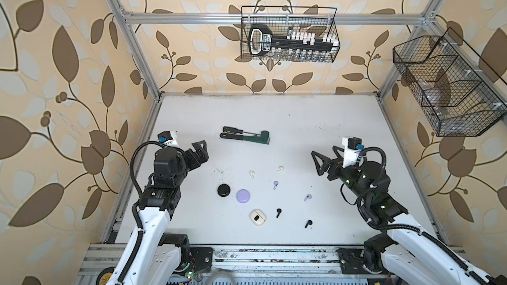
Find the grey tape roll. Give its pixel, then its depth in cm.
(207, 281), 68.6 cm
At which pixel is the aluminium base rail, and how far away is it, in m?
(223, 259), 0.768 m
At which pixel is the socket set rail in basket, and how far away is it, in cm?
(295, 44), 84.6 cm
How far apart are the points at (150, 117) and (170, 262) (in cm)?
77.6
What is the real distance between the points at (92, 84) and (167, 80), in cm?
42.8
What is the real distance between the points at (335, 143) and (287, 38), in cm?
50.6
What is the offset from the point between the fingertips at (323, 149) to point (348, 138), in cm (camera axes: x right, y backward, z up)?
4.4, 10.6, 4.6
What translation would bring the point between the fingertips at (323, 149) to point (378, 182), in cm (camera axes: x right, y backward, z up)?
7.2, 21.7, -5.1
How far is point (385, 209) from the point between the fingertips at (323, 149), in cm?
25.6
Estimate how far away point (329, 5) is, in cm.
91.5
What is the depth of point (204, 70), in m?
1.148
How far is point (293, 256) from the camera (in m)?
0.763
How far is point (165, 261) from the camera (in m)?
0.586
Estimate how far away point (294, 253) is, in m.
0.774
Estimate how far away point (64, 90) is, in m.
0.678
